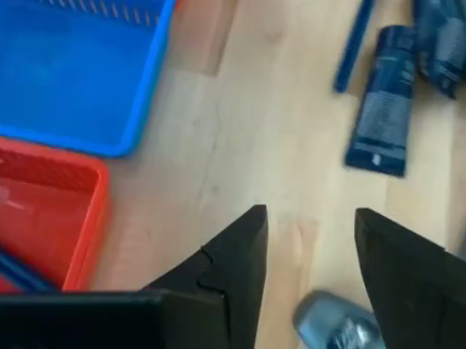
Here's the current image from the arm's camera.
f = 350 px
Q1. Needed: the hand-frame displacement taking the fingertips to the dark tube at (381,100). Give it in meters. Roughly is fine. Just the number. Positive means right and down and forward.
A1. 0.06, -0.01, 0.14

Q2. find the forward offset of the blue basket at (54,56) from the fingertips along the tool axis
Give it in meters. Roughly is fine. Just the number.
A2. 0.14

Q3. You're trying to reach the blue basket at (54,56). Move left or right?
A3. left

Q4. State the up/down offset of the blue basket at (54,56) from the gripper's pointing line in the end effector's frame. Give it in meters. Roughly is fine. Just the number. Count down as positive.
A4. -0.04

